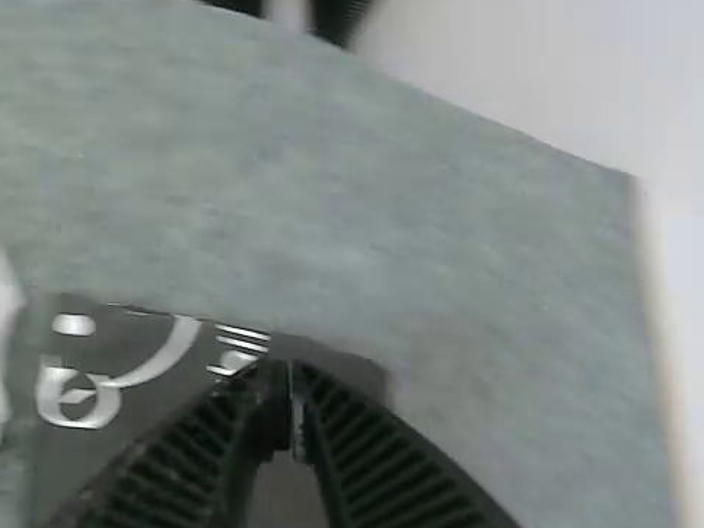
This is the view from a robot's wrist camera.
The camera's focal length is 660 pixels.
Checking: how far is the point at (464, 118) from my camera right now?
A. 223 millimetres
B. 489 millimetres
C. 330 millimetres
D. 151 millimetres
Answer: B.
Which sits closer to the camera, the point at (60, 391) or the point at (531, 250), in this frame?
A. the point at (531, 250)
B. the point at (60, 391)
Answer: B.
Quick check: how far is the point at (60, 391) from the point at (347, 270)?
A. 177 millimetres
B. 85 millimetres
C. 41 millimetres
D. 20 millimetres
Answer: A.
